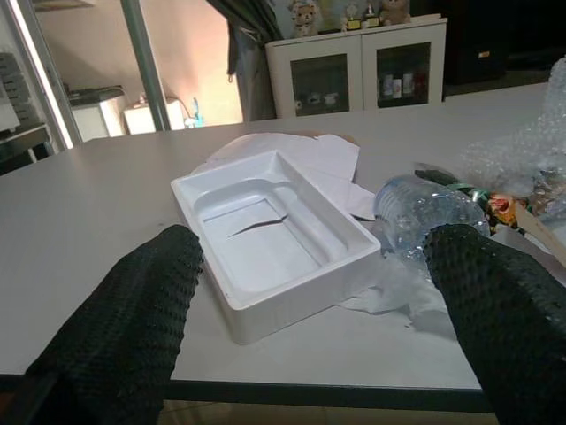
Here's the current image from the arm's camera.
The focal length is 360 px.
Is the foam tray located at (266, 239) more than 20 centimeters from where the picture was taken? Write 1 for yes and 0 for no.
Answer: 1
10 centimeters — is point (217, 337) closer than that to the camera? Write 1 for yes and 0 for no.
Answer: 0
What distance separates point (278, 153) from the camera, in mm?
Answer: 319 millimeters.
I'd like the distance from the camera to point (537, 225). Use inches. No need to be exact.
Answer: 9 inches.
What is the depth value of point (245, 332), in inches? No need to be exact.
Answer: 8 inches.
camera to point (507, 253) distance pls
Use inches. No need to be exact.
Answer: 3 inches.
